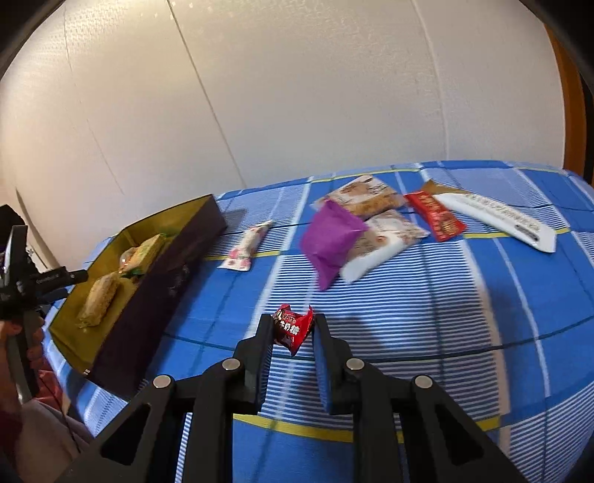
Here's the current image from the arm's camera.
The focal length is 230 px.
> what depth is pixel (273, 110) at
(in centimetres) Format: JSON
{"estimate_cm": 32.5}
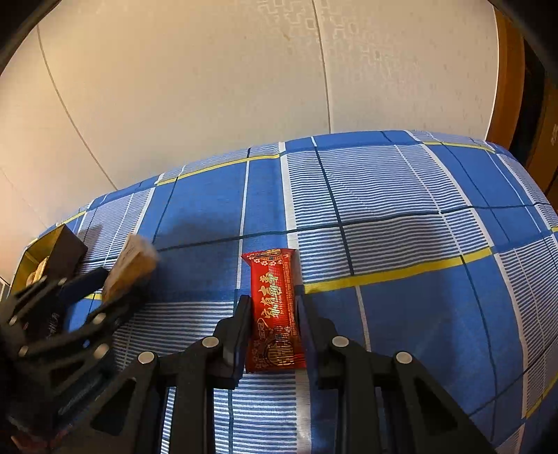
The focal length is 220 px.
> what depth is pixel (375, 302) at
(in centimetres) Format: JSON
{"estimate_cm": 11.7}
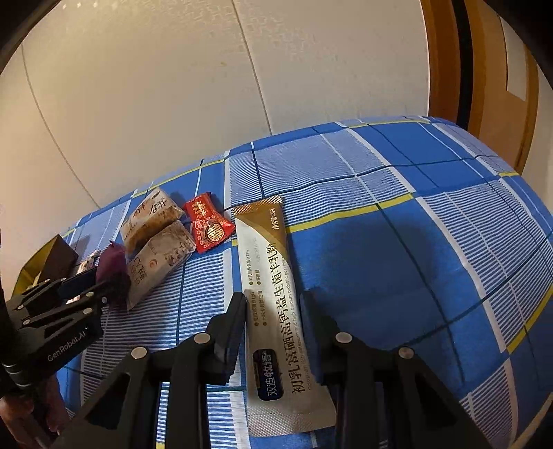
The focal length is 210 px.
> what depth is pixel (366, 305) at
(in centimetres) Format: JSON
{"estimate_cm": 11.5}
